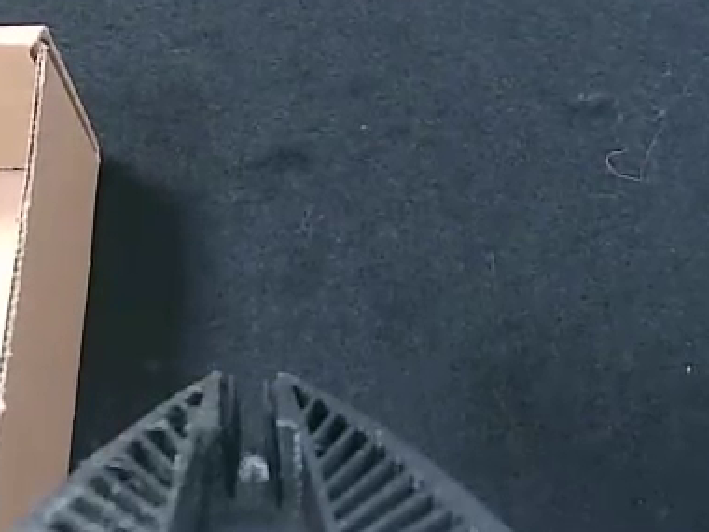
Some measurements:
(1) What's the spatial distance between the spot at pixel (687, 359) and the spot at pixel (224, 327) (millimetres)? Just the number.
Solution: 116
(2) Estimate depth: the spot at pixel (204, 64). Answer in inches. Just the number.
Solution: 10.1
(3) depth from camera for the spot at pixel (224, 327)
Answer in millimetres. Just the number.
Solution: 218
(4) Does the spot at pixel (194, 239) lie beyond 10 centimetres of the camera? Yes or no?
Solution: Yes
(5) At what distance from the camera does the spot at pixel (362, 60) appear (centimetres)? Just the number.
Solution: 25.7
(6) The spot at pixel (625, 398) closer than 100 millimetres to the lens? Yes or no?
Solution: No
